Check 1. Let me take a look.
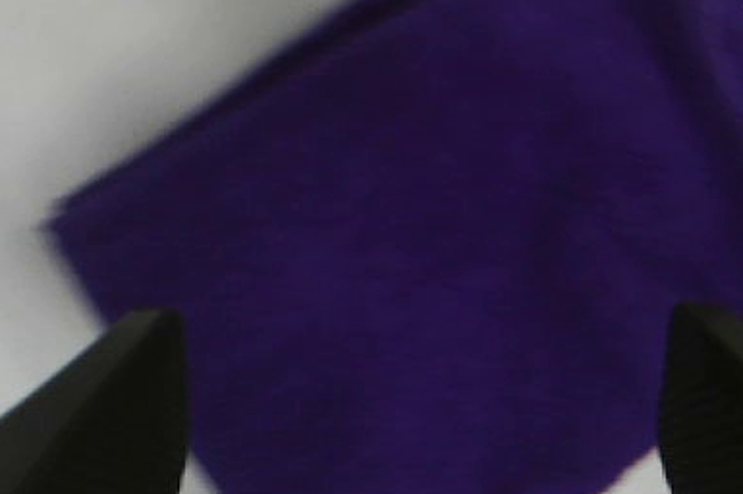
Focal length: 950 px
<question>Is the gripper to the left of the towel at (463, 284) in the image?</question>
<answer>Yep</answer>
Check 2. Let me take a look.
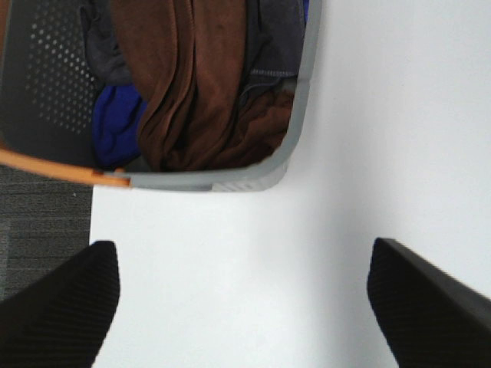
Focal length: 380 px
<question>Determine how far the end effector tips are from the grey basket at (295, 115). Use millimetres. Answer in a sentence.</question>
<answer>The grey basket at (295, 115) lies roughly 180 millimeters from the fingertips.</answer>
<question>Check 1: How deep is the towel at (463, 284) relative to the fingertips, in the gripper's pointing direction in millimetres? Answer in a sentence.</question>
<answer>Along where the gripper points, the separation between its tips and the towel at (463, 284) is 110 millimeters.</answer>
